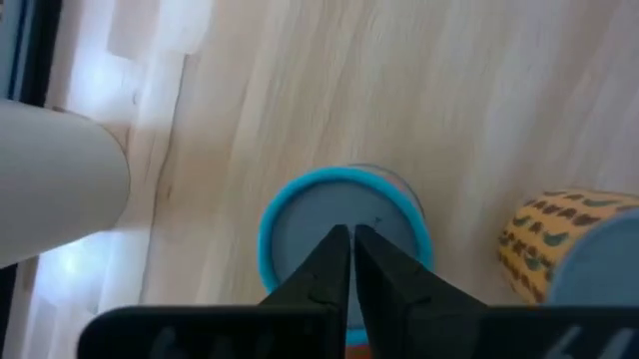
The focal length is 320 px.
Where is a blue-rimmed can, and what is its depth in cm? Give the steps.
Position in the image: (353, 194)
Opposite edges: (260, 235), (421, 212)
Span in pixels = √((421 - 260)² + (235 - 212)²) = 163 px
Actual span ≈ 5.8 cm
Depth = focal length · actual span / span in pixels = 320 · 5.8 / 163 = 11.4 cm
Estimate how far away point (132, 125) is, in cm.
25.2
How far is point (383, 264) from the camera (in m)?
0.07
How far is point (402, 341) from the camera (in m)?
0.06
